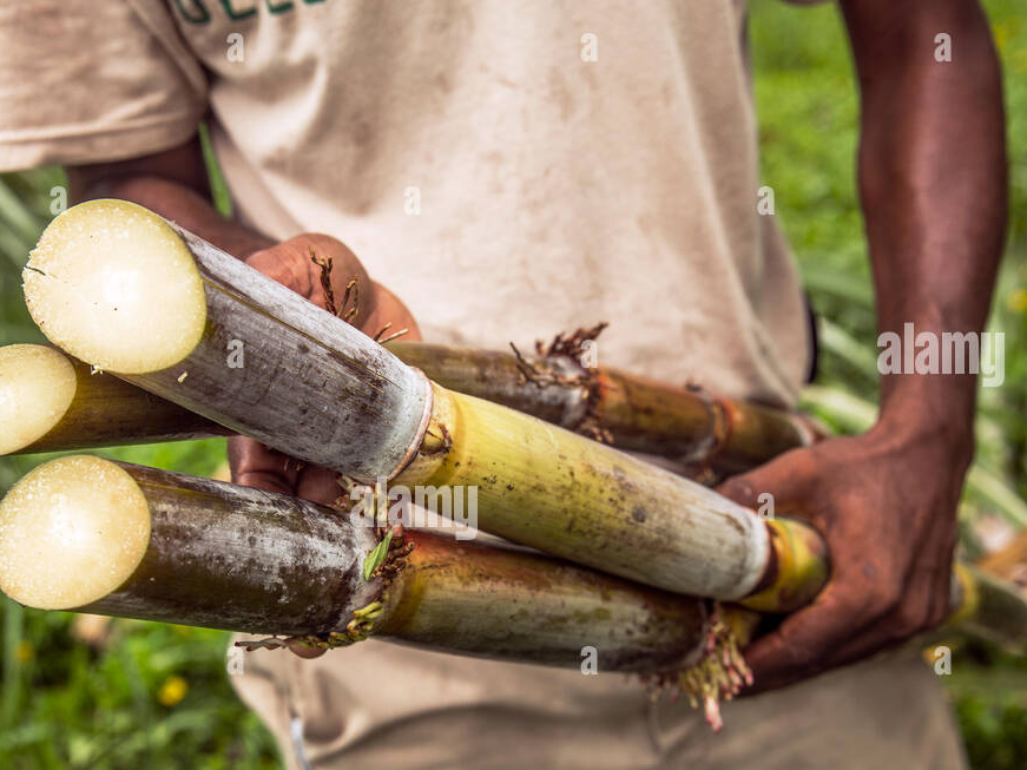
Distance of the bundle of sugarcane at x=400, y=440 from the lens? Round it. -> About 20 inches from the camera.
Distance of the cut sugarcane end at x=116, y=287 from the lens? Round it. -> About 17 inches from the camera.
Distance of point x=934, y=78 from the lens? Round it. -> About 29 inches from the camera.
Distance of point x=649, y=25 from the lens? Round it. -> About 26 inches from the camera.
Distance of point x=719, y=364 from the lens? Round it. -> About 29 inches from the camera.
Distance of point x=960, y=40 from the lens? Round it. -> About 28 inches from the camera.
